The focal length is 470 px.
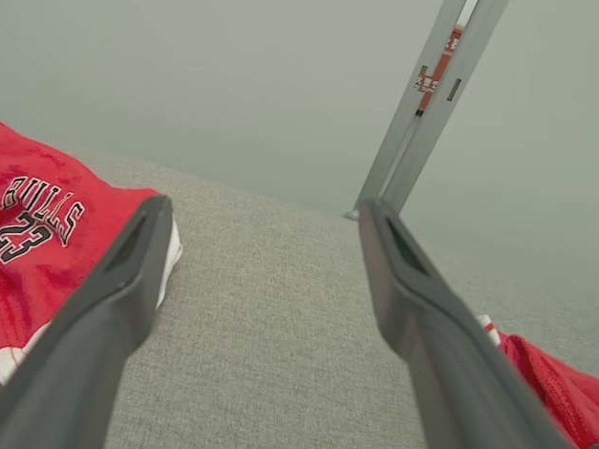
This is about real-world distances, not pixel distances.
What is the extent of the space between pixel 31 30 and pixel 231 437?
69.0 cm

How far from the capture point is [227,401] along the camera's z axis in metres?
0.25

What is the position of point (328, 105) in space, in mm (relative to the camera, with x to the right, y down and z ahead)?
(45, -188, 732)

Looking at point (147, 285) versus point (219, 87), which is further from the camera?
point (219, 87)

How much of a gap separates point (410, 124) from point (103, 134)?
50.1 centimetres

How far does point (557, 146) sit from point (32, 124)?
855 millimetres

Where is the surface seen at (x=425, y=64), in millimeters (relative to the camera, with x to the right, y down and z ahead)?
(189, -242, 707)

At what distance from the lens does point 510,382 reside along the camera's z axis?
7.0 centimetres

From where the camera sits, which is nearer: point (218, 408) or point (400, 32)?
point (218, 408)

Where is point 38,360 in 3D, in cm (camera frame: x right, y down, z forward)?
(-3.7, 1.9, 6.4)

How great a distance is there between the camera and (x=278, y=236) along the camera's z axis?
0.41 meters

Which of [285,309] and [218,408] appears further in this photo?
[285,309]

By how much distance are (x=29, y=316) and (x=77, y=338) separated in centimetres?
20.1

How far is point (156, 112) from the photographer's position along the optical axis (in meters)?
0.73

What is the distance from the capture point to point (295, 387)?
0.28 m

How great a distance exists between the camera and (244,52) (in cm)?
68.5

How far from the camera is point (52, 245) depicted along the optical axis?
265mm

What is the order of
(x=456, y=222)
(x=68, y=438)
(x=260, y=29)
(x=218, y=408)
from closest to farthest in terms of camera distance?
1. (x=68, y=438)
2. (x=218, y=408)
3. (x=260, y=29)
4. (x=456, y=222)

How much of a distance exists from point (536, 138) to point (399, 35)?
276mm

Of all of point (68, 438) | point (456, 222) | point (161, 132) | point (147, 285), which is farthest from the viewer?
point (456, 222)

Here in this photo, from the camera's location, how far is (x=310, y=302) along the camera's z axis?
343 mm

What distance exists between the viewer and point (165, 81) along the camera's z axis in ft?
2.30

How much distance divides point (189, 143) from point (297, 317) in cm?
50.8
